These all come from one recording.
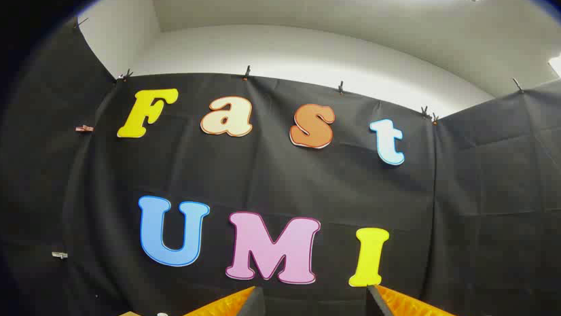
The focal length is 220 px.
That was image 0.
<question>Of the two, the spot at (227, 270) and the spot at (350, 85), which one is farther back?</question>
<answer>the spot at (350, 85)</answer>
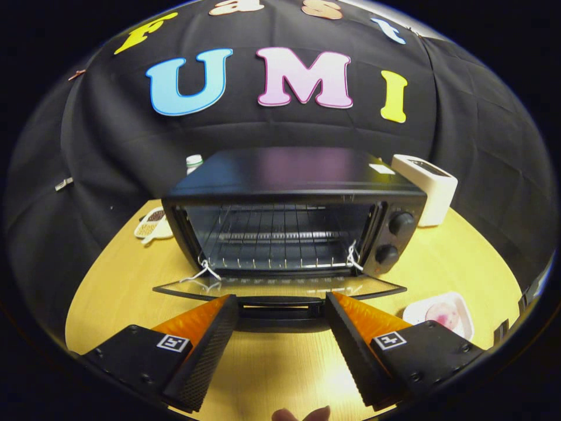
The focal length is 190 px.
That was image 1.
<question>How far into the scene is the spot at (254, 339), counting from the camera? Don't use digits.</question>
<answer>twenty-one centimetres</answer>
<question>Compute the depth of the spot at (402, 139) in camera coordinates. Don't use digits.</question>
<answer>seventy-one centimetres</answer>
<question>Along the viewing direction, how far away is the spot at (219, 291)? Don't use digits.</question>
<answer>twenty-nine centimetres</answer>
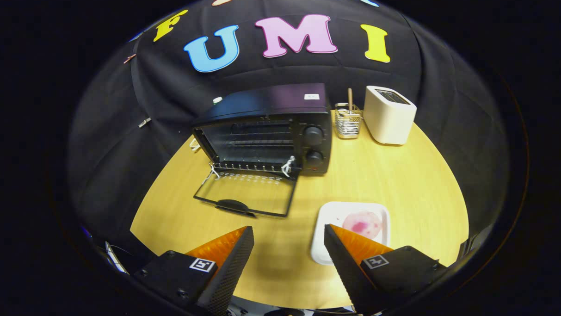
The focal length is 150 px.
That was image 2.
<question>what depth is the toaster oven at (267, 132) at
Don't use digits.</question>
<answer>forty-eight centimetres</answer>
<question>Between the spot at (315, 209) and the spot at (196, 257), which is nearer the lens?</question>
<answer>the spot at (196, 257)</answer>
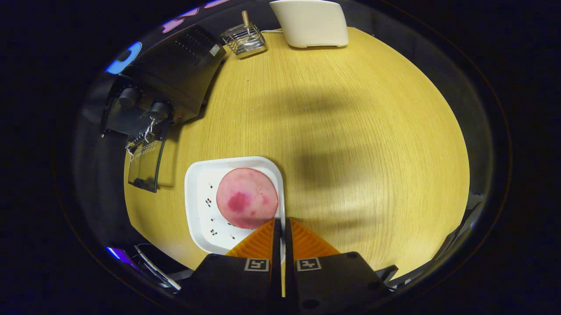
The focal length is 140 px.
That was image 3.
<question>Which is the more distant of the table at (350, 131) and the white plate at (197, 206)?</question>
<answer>the white plate</answer>
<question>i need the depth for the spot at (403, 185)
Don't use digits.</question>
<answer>twelve centimetres</answer>
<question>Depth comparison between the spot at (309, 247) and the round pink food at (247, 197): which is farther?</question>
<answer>the round pink food at (247, 197)</answer>
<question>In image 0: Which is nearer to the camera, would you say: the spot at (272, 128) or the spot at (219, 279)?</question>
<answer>the spot at (219, 279)</answer>
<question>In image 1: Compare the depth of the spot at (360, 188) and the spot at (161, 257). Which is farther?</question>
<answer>the spot at (161, 257)</answer>
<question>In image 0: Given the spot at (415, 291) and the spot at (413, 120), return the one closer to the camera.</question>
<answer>the spot at (415, 291)</answer>
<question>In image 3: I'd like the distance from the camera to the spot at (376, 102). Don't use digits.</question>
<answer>thirteen centimetres</answer>
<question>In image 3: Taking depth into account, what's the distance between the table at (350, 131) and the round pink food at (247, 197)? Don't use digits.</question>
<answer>fifteen centimetres</answer>
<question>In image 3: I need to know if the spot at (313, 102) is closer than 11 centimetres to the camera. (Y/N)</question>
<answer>N</answer>
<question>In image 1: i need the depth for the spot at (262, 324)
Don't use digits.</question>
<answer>thirteen centimetres</answer>
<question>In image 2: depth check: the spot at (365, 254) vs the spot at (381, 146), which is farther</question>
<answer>the spot at (381, 146)</answer>
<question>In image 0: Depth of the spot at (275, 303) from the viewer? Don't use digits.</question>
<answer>sixty-nine centimetres</answer>
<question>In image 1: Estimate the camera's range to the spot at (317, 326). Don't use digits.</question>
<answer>twelve centimetres</answer>
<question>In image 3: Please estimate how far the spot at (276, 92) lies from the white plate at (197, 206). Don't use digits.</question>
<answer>twenty-three centimetres</answer>
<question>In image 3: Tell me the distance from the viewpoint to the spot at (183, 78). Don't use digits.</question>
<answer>fourteen centimetres</answer>
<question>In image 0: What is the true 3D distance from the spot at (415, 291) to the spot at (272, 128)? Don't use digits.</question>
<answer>one hundred twelve centimetres</answer>
